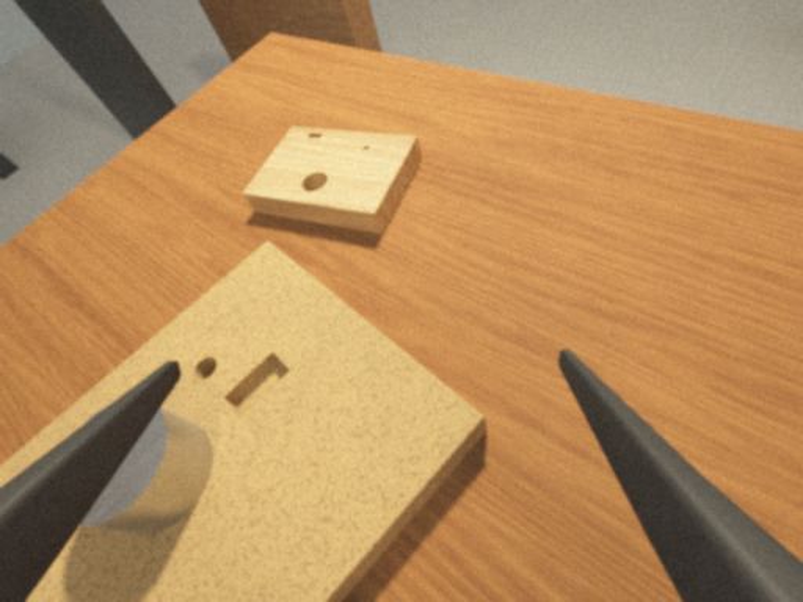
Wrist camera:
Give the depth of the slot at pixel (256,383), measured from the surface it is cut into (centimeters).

0.9cm

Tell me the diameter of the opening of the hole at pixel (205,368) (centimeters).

1.2cm

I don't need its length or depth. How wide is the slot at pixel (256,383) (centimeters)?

1.6cm

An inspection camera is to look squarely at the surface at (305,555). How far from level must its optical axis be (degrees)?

90 deg

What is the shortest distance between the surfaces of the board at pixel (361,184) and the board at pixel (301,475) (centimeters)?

3.2cm

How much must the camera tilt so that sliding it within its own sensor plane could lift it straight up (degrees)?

55 deg

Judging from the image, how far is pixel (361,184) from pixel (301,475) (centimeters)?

16.7cm

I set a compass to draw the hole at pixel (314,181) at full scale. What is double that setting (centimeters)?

1.8cm

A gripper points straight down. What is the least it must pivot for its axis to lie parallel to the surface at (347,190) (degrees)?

90 deg

